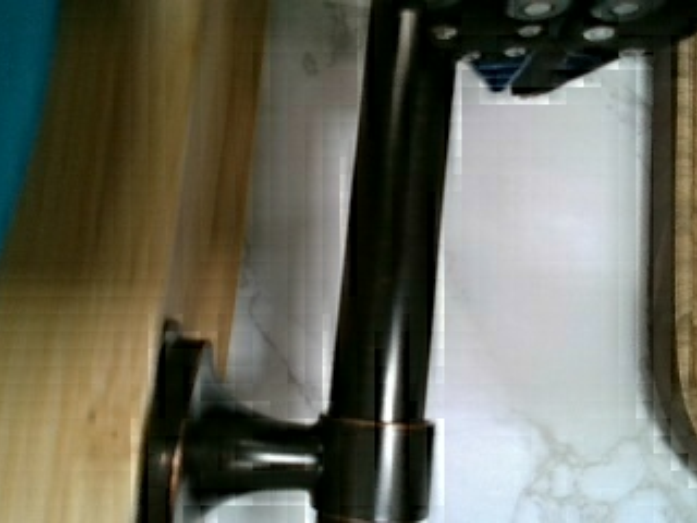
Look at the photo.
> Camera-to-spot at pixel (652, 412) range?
9.0 inches.
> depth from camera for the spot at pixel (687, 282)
8.8 inches.
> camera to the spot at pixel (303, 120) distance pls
8.9 inches.
